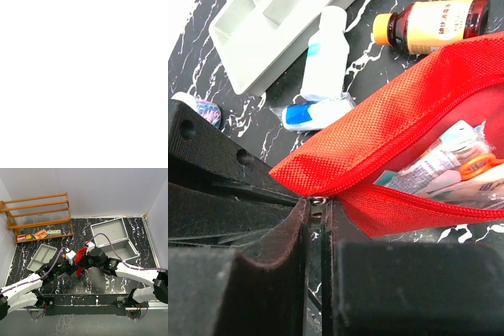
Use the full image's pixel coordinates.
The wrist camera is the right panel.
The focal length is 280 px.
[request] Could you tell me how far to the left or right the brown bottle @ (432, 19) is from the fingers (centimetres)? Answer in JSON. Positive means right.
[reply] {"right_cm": 9.4}
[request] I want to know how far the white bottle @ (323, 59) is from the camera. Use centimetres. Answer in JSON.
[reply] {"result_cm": 29.0}
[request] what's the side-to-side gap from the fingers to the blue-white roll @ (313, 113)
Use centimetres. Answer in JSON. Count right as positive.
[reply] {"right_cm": -1.2}
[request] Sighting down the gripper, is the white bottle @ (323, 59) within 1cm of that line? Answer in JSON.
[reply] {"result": false}
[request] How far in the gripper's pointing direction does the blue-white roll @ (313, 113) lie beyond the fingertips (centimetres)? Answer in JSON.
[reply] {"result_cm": 15.8}
